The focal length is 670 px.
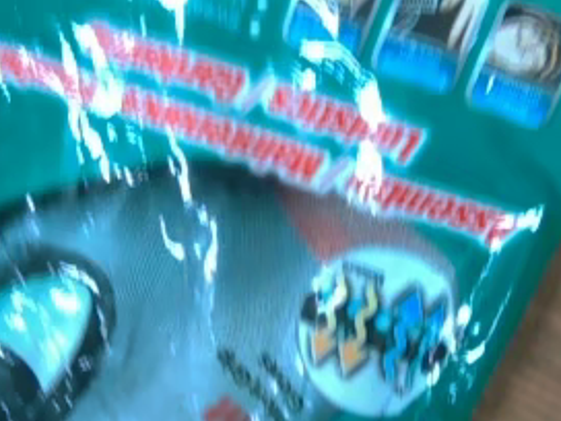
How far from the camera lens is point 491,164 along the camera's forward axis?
12.0cm

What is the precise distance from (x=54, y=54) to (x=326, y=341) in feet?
0.257

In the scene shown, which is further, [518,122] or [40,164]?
[40,164]

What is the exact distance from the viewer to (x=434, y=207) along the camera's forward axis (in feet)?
0.396

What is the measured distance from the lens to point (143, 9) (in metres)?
0.133

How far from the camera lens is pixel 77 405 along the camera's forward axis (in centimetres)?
13.4

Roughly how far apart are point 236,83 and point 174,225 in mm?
30

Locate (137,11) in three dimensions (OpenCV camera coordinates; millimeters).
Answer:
(-27, -38, 133)

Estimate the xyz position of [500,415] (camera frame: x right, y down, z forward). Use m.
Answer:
(0.043, 0.040, 0.127)

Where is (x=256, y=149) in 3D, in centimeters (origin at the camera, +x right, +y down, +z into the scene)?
(-0.4, -1.1, 12.7)

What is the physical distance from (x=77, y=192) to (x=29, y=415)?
4.7 cm

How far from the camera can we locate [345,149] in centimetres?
12.4

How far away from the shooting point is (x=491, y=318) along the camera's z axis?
0.119 m

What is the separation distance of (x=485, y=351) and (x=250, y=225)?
0.050m

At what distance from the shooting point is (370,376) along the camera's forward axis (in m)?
0.120

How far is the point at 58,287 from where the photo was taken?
137 mm

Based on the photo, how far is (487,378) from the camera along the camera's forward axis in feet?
0.396
